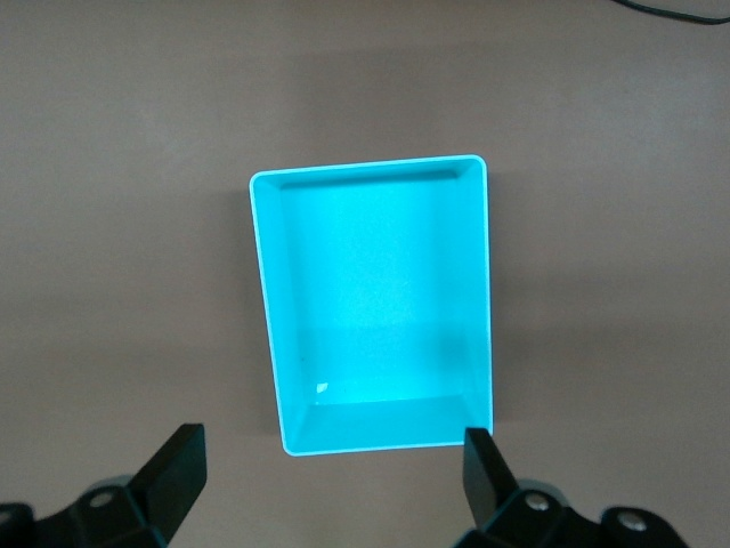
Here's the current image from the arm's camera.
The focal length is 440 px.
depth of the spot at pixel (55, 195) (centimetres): 55
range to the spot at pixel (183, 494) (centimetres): 13
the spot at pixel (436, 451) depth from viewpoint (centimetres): 61
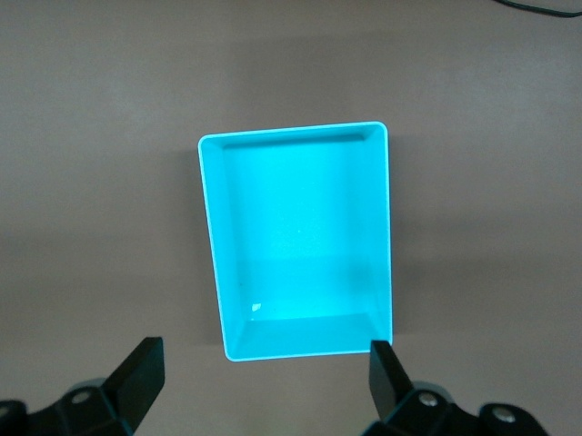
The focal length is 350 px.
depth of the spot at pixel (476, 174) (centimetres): 54
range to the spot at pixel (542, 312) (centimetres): 59
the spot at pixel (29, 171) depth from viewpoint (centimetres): 55
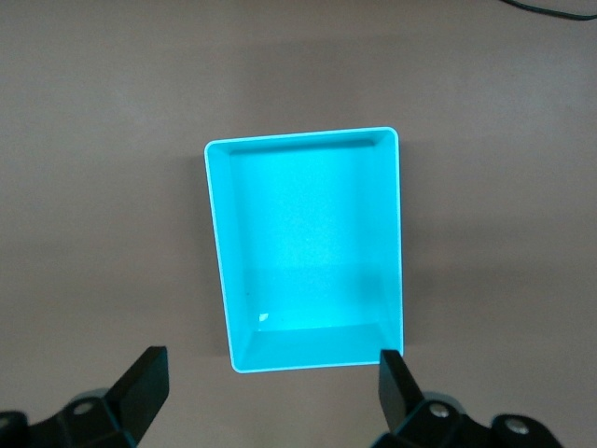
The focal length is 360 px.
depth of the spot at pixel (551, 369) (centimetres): 60
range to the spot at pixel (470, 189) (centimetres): 55
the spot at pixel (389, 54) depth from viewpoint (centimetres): 51
